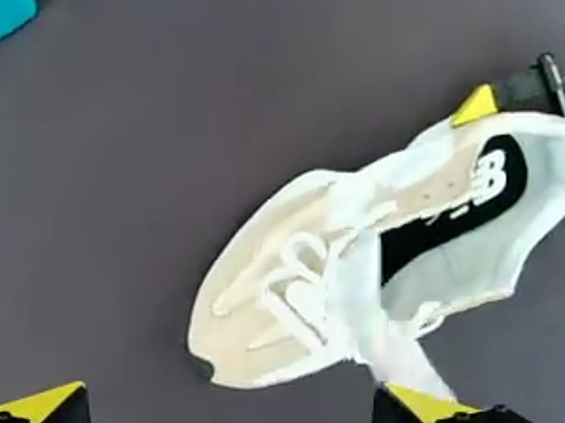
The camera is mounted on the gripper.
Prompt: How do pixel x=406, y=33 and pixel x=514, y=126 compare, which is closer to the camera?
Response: pixel x=514, y=126

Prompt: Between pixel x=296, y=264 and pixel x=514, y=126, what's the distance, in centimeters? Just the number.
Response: 16.3

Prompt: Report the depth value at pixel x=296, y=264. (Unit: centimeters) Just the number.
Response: 20.6

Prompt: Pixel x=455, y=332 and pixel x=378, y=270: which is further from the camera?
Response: pixel x=455, y=332

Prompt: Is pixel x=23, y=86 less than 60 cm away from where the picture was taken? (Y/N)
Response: Y

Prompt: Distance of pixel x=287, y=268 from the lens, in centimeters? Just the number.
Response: 20.8

